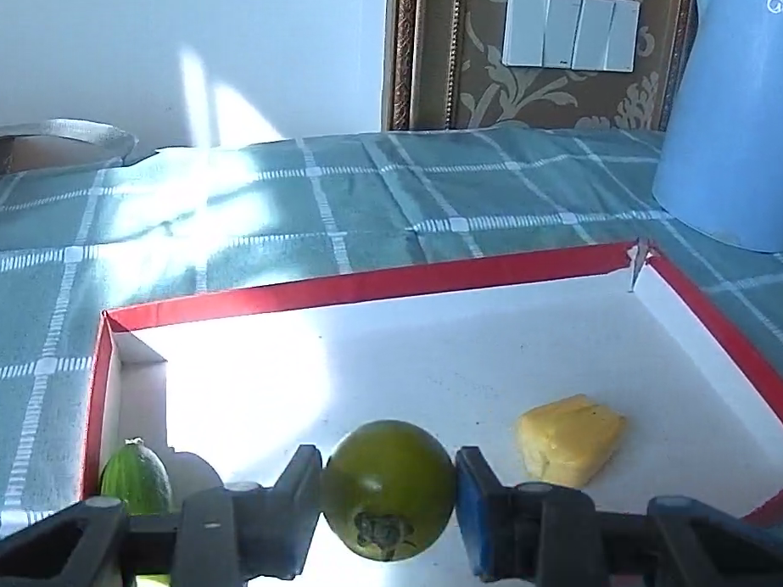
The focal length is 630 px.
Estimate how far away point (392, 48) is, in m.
0.598
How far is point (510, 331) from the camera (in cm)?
34.2
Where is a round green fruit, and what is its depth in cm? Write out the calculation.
Position in the image: (388, 489)
Edge pixels: (383, 562), (392, 419)
Apparent size = sqrt((392 - 383)^2 + (562 - 419)^2) = 143 px
True size ≈ 3.4 cm
Depth = focal length * true size / apparent size = 630 * 3.4 / 143 = 15.0 cm
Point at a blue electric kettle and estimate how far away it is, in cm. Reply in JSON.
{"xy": [760, 105], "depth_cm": 41.3}
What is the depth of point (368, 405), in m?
0.294
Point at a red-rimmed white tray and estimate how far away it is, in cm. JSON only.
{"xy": [666, 360], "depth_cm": 33.0}
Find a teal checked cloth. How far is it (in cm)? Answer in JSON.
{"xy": [326, 199], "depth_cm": 47.2}
